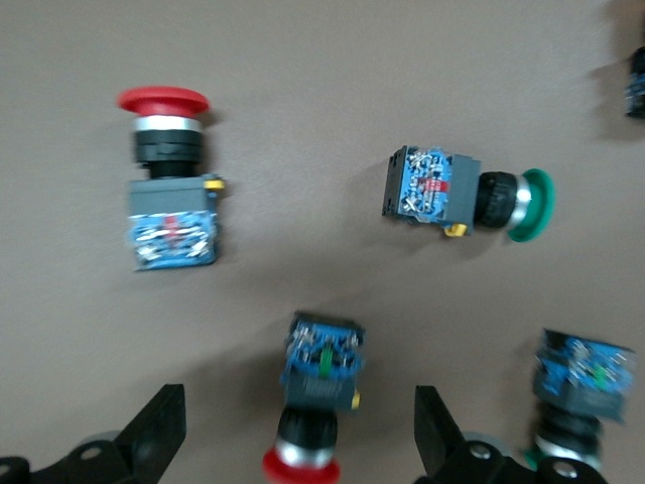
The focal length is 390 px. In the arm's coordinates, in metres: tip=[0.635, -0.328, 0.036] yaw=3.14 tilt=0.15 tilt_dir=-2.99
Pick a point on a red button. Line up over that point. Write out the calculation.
Red button: at (317, 398)
Spot straight below the gripper: (297, 371)
Offset right in the image ≈ 0.010 m
Offset up in the image ≈ -0.013 m
Image right, in the arm's axes = (cos(yaw), sin(yaw)) = (cos(3.14), sin(3.14)) = (-1.000, 0.002)
Image up, in the arm's axes = (-sin(yaw), cos(yaw)) = (-0.002, -1.000)
Move = offset right · image right + offset up · image up = 0.010 · (-1.000, 0.002) + (-0.013) · (-0.002, -1.000) = (-0.010, 0.013) m
New position = tip + move = (0.635, -0.328) + (-0.010, 0.013) = (0.625, -0.315) m
Length of the move = √((-0.010)² + 0.013²) = 0.016 m
Lined up before the move (within 0.02 m)? 0.016 < 0.02, so yes
